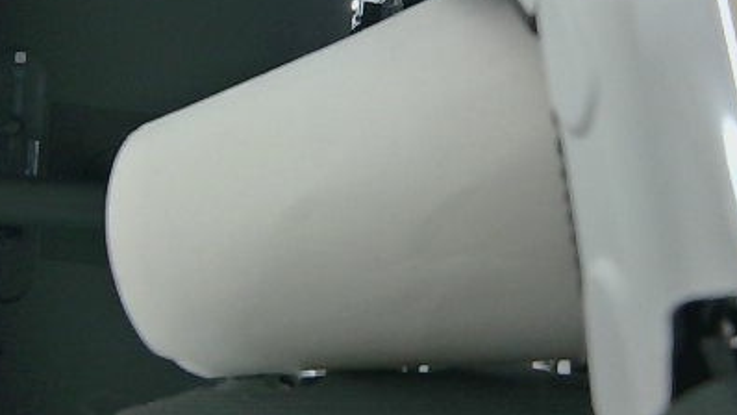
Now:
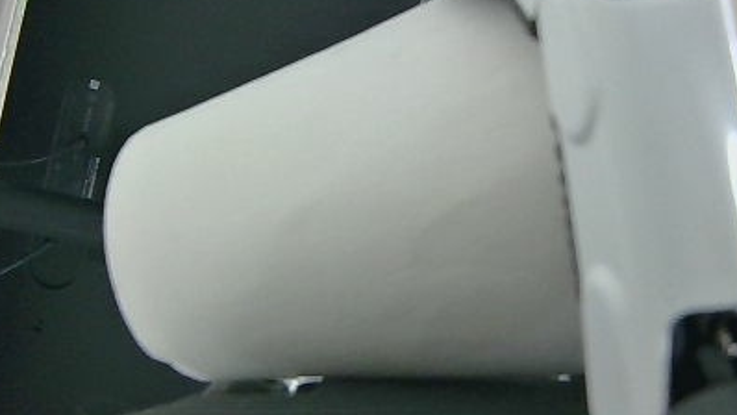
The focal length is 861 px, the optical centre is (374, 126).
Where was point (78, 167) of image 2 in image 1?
[17, 155]
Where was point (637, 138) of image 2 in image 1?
moved
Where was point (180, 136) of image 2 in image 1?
moved
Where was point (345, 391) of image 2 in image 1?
on the gripper
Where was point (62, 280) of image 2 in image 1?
[18, 289]
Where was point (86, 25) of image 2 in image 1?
out of view
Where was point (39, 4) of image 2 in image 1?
out of view
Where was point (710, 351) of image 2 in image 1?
on the gripper
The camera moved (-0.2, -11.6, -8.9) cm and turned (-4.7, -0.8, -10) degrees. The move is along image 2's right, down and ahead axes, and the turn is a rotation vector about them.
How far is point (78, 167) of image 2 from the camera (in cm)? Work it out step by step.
In image 1: (17, 155)
Lens distortion: small
Without the rotation = (17, 155) rotated by (4.7, 0.8, 10) degrees = (36, 23)
Shift in y = 23 - 167 = -144 px
Pixels from centre = 23 - 126 = -103 px
Depth = (focal length × move down - pixels from centre × move ahead) / shift = (861 × (-11.6) - (-103) × (-8.9)) / (-144) = (-9987.6 - 916.7) / (-144) = -10904.3 / (-144) = 75.7 cm
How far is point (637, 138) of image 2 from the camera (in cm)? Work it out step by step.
In image 1: it moved, so can't triangulate
Depth ≈ 8.7 cm
